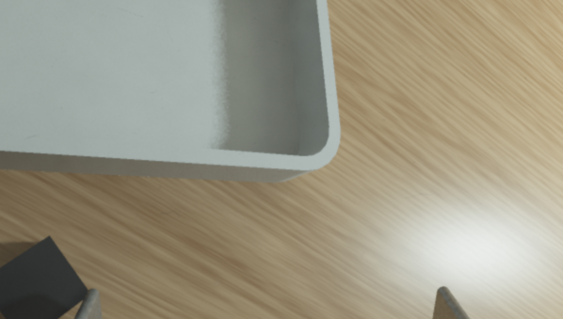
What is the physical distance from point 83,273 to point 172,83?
0.08m

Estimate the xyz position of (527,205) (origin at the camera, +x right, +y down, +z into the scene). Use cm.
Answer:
(14.9, 2.8, 30.0)

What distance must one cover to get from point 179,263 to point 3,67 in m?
0.10

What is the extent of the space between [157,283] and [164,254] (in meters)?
0.01

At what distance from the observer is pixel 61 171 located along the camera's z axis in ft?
0.53

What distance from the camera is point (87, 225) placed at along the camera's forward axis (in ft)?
0.53

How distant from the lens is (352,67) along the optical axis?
0.25 m

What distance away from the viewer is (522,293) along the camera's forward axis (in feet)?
0.91

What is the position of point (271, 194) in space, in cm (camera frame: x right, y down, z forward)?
(-0.4, 1.5, 20.6)

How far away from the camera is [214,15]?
0.687 feet

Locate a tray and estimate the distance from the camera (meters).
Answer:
[88,51], 0.175 meters

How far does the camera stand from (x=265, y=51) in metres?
0.22

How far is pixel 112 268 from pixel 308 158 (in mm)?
85

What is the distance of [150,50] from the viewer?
0.619 feet

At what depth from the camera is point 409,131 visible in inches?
10.29

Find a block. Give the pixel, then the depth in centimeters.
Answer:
[35,289], 13.1 centimeters
